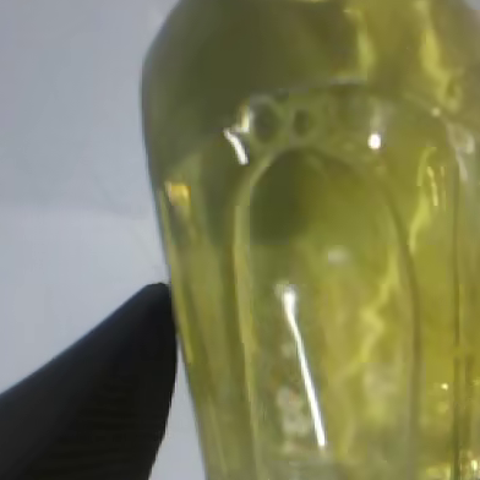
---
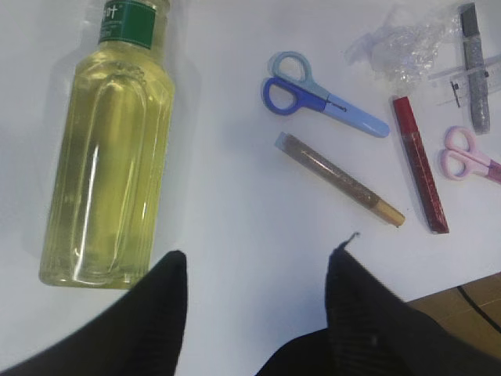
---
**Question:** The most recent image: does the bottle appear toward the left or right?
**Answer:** Left.

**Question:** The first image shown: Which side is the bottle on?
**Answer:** Right.

